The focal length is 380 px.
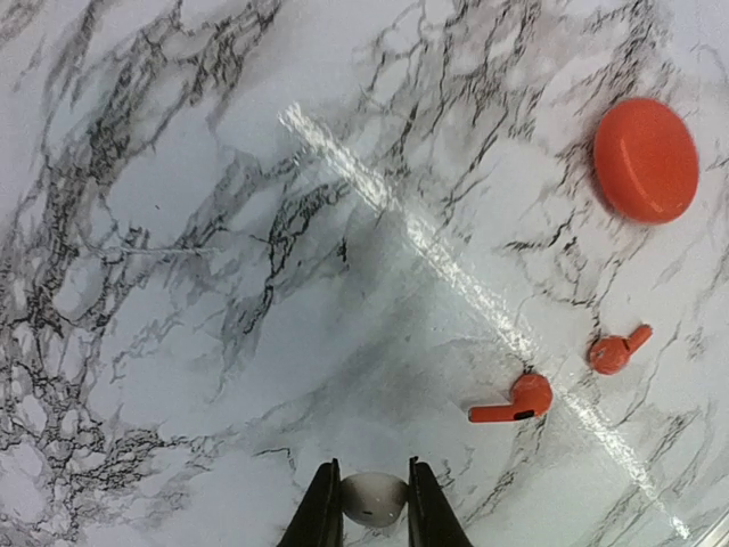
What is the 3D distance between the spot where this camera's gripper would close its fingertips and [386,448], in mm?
53

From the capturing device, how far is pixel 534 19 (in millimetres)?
121

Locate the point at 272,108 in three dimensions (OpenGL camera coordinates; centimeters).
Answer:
(-3.6, 6.3, -12.9)

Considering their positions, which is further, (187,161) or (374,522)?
(187,161)

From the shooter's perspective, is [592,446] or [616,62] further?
[592,446]

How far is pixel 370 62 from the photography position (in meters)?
0.126

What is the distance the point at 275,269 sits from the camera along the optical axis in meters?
0.136

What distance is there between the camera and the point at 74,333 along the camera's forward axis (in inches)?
5.59

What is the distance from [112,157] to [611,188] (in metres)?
0.198

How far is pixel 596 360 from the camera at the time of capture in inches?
5.06

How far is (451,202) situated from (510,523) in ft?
0.481

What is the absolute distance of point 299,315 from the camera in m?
0.138

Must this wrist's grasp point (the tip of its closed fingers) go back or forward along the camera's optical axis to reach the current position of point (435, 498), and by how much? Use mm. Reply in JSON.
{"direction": "back", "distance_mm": 20}

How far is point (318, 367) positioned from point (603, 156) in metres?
0.130

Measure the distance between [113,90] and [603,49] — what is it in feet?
0.691

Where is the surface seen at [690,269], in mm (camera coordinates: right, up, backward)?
(143, 5, -131)

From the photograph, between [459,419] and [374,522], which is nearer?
[374,522]

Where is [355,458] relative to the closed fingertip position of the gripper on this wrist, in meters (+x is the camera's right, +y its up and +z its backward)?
(-0.007, -0.018, -0.052)

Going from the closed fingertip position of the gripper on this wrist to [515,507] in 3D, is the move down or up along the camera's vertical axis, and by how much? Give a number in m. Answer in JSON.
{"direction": "down", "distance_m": 0.050}

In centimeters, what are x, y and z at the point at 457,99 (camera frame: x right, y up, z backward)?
(3.1, 6.6, -12.7)

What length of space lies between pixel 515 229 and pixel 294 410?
0.108 metres

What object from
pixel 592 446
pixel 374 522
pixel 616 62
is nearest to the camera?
pixel 374 522

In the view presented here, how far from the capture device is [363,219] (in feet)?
0.436

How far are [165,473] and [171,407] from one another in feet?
0.128

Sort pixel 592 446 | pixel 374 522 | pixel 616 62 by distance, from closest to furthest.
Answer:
pixel 374 522
pixel 616 62
pixel 592 446

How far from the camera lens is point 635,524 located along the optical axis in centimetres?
14.8

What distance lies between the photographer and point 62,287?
0.139 meters
